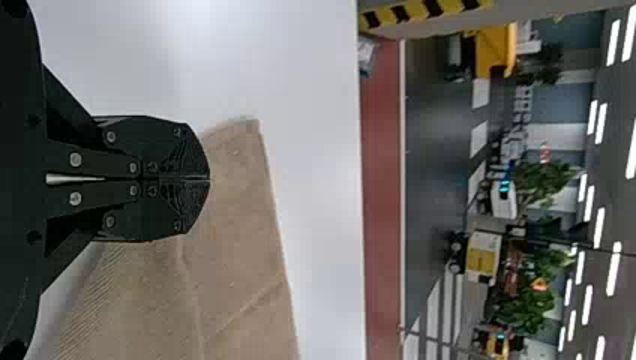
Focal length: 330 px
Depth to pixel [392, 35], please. 2.41 m
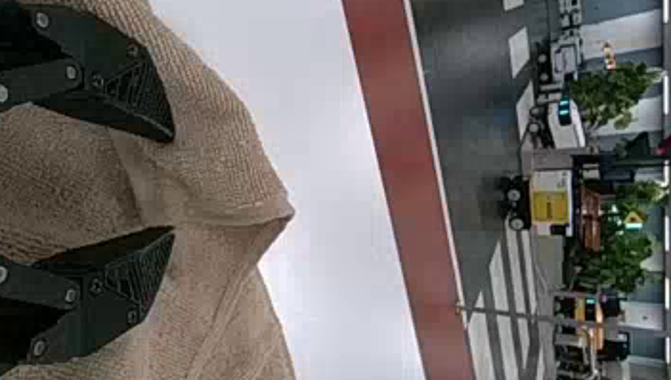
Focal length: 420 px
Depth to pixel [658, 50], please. 12.07 m
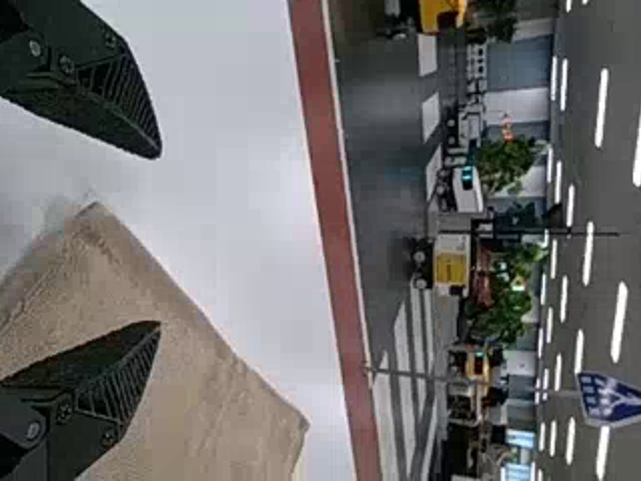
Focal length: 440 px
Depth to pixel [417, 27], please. 4.25 m
